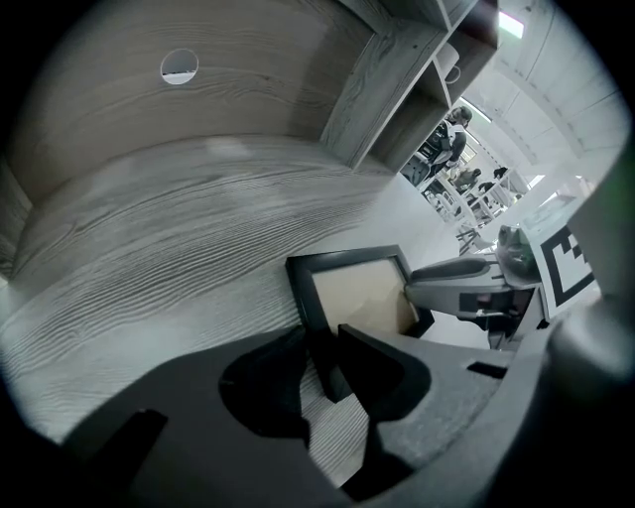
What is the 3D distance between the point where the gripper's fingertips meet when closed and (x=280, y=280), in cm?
5.1

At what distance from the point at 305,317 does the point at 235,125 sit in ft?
1.03

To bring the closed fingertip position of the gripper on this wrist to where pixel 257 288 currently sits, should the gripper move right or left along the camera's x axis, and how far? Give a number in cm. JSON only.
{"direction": "left", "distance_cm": 5.5}

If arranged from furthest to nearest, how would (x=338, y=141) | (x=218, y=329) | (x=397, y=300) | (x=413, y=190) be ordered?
(x=413, y=190) → (x=338, y=141) → (x=397, y=300) → (x=218, y=329)

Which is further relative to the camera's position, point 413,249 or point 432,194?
point 432,194

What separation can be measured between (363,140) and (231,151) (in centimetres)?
23.9

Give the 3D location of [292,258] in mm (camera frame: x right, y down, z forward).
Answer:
(-22, 5, 126)

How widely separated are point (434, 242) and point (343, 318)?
0.30 meters

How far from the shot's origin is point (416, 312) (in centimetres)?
14.1

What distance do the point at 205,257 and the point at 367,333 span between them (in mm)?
130

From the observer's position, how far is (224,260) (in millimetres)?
110

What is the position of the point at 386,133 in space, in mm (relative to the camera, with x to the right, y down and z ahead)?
(228, -397, 394)

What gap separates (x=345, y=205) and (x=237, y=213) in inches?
5.71

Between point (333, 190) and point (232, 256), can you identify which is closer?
point (232, 256)

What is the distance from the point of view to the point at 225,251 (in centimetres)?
11.4

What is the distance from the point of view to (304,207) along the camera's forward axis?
6.86 inches

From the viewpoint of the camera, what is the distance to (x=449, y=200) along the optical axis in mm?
2269

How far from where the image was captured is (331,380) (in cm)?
9.6

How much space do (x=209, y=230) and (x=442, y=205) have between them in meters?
3.59

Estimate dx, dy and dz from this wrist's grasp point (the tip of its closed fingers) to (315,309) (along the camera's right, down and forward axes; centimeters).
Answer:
(-1.0, -0.9, 0.2)

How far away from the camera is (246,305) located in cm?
10.1

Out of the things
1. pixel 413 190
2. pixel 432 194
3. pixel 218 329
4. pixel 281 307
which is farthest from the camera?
pixel 432 194

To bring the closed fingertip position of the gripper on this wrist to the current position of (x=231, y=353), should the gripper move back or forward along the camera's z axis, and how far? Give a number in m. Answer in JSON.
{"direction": "back", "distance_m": 0.058}

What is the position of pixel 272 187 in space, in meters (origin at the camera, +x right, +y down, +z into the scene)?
(-0.056, -0.081, 0.172)

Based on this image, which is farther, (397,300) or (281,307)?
(397,300)

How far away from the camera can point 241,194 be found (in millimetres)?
148

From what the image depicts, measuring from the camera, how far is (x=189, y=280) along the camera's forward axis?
9.1 cm
